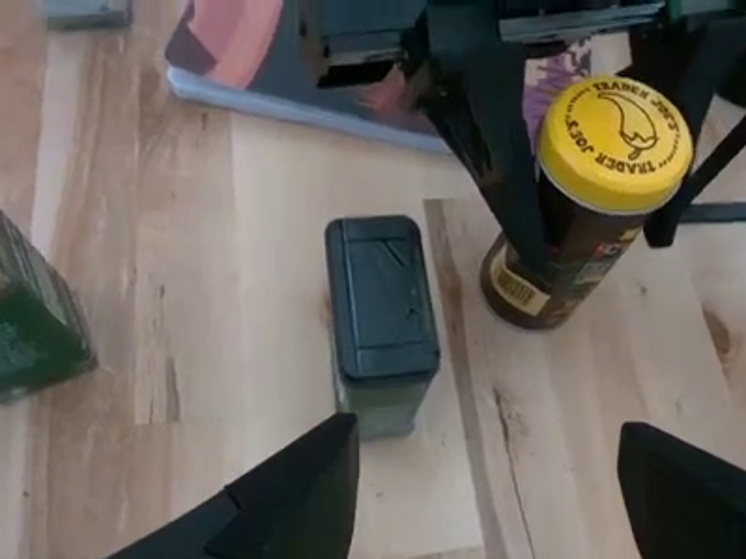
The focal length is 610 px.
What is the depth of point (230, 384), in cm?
25.6
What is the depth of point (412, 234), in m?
0.200
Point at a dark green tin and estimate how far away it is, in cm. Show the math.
Location: (382, 318)
Opposite edges: (332, 330), (436, 323)
Size in the image = sqrt((436 - 332)^2 + (330 - 323)^2) = 104 px
Real size ≈ 3.2 cm
Distance from the camera = focal length * real size / size in the image = 610 * 3.2 / 104 = 18.8 cm
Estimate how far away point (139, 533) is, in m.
0.230
